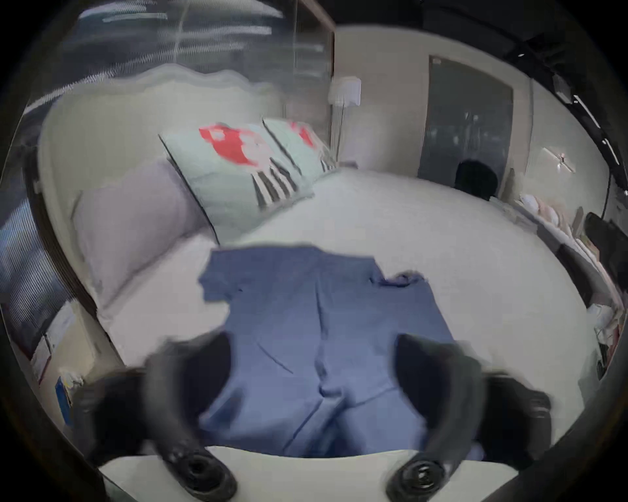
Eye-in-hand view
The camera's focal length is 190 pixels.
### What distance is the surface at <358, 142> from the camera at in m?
2.4

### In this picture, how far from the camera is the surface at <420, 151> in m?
2.1

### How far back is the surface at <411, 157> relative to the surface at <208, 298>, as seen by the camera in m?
2.0

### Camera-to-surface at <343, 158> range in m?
2.6

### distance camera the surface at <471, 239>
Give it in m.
0.5

